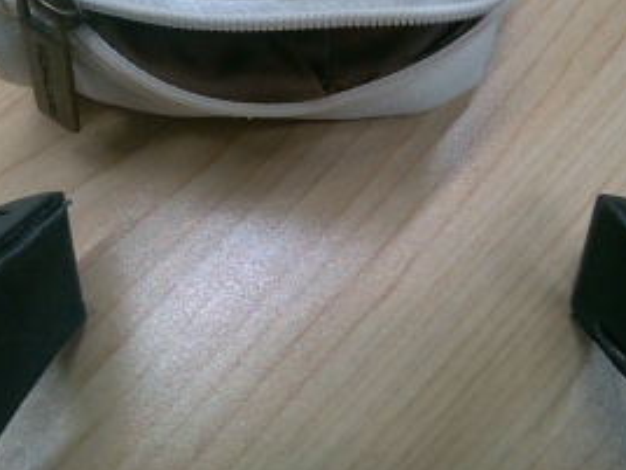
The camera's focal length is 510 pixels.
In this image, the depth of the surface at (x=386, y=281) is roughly 9.9 centimetres.
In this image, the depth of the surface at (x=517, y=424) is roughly 9.1 centimetres.
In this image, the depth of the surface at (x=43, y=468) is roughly 8.4 centimetres.
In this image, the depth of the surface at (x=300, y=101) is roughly 9.8 centimetres.
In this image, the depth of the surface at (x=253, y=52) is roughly 9.1 centimetres.
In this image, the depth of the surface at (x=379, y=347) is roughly 9.5 centimetres.
